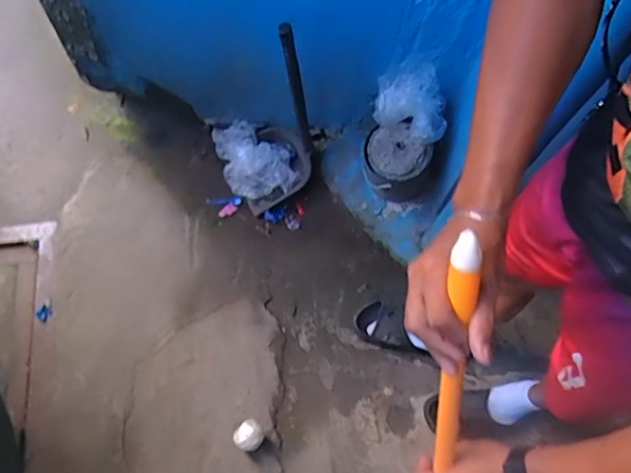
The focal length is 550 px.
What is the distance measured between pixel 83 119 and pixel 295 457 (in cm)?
141.9

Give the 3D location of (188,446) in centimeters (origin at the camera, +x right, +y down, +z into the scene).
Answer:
(-32.7, 54.3, 142.0)

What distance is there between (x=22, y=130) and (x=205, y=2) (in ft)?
3.17

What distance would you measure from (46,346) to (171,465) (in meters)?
0.50

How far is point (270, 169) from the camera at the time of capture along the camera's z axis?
1734mm

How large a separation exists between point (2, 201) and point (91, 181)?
33.1 centimetres

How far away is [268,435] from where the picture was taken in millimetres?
1416

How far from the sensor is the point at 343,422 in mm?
1440

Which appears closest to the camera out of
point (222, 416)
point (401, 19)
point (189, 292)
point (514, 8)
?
point (514, 8)

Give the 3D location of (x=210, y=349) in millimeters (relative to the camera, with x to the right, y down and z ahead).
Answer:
(-291, 313, 1526)

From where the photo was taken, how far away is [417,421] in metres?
1.42

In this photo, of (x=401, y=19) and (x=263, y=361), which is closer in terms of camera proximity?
(x=401, y=19)

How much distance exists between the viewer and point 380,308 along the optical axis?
1.50 m

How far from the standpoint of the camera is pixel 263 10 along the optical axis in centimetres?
142.7

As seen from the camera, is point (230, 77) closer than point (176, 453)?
No

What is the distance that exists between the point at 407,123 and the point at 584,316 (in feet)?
2.56

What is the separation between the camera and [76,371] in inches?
58.84

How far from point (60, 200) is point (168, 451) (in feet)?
3.26

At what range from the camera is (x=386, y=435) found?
1419 mm

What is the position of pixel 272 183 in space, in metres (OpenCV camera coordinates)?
(-0.133, -0.167, 1.724)

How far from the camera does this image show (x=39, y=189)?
1915mm

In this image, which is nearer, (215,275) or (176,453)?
(176,453)

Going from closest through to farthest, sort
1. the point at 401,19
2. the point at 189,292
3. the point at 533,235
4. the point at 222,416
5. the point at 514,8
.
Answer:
the point at 514,8
the point at 533,235
the point at 401,19
the point at 222,416
the point at 189,292
